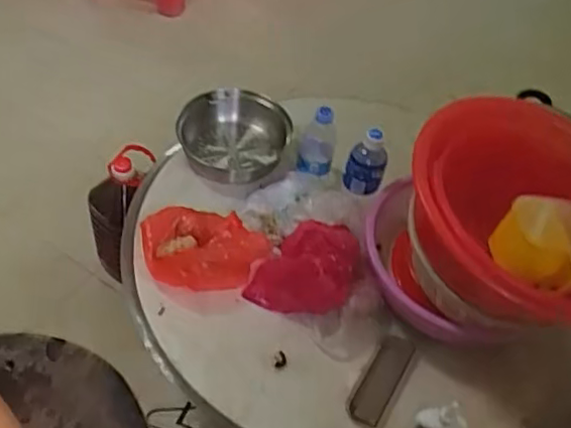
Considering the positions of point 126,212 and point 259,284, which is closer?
point 259,284

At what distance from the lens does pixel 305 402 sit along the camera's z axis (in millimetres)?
969

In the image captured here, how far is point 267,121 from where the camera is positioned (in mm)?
1297

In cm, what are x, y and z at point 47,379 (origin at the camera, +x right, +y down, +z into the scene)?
(-33.4, 23.3, 90.0)

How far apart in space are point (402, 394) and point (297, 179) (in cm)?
39.1

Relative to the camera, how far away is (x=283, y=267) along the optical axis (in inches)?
41.06

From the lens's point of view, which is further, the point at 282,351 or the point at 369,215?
the point at 369,215

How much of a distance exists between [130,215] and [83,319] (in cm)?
43.3

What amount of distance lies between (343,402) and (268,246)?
11.86 inches

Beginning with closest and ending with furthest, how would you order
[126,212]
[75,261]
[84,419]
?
[84,419], [126,212], [75,261]

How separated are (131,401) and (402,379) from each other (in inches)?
15.50

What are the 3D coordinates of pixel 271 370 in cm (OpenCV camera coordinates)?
(-2.1, 23.9, 99.8)

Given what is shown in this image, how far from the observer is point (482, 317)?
3.136 feet

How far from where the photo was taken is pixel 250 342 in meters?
1.027

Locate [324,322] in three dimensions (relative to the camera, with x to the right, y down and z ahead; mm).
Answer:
(60, 171, 1030)

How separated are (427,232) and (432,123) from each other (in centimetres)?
15.7

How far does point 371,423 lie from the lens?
37.57 inches

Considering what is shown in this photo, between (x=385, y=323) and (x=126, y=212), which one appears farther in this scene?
(x=126, y=212)

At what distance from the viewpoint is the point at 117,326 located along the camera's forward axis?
5.054 ft

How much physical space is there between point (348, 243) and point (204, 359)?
0.283m

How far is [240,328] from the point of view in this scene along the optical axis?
3.394ft

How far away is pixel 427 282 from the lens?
0.998 metres

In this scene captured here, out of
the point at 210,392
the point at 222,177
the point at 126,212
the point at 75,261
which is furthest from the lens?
the point at 75,261
